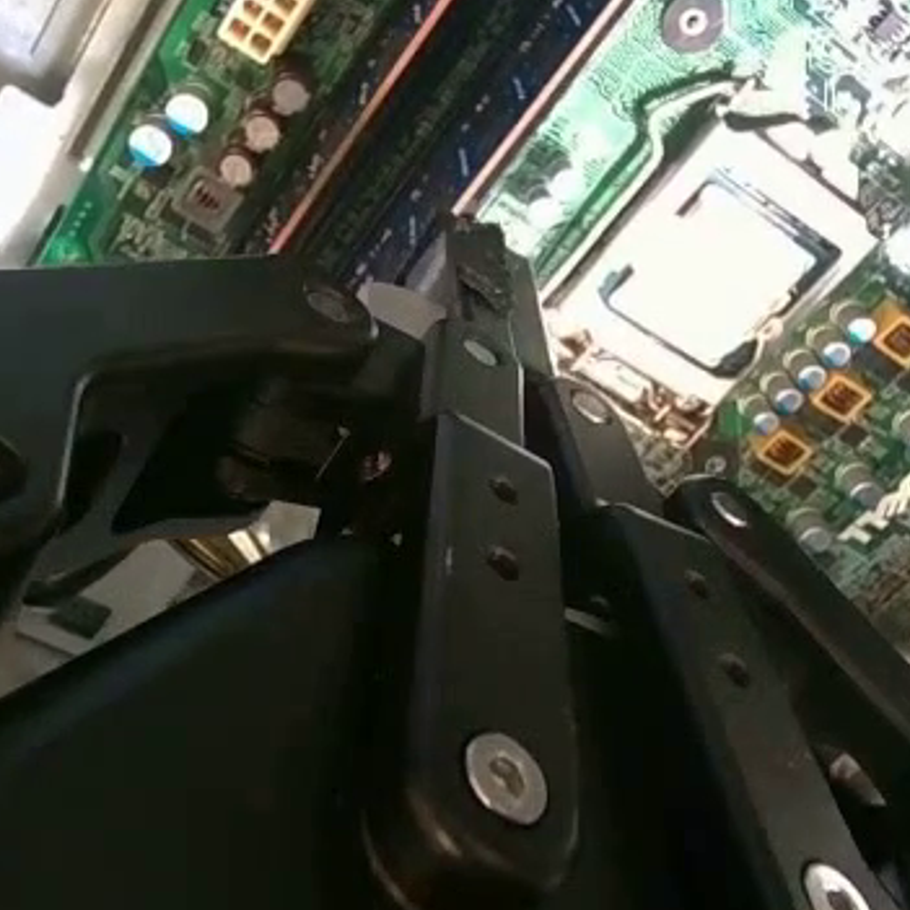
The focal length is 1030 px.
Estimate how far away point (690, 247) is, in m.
0.211
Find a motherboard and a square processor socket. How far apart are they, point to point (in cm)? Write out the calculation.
Motherboard: pixel (784, 14), depth ~ 19.1 cm
Square processor socket: pixel (737, 239), depth ~ 21.0 cm
Gap across the image ~ 4.1 cm
Depth gap = 21.0 - 19.1 = 1.9 cm
Distance = sqrt(gap across the image**2 + depth gap**2) = sqrt(4.1**2 + 1.9**2) = 4.5 cm
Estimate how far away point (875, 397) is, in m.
0.236
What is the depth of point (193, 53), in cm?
19.1
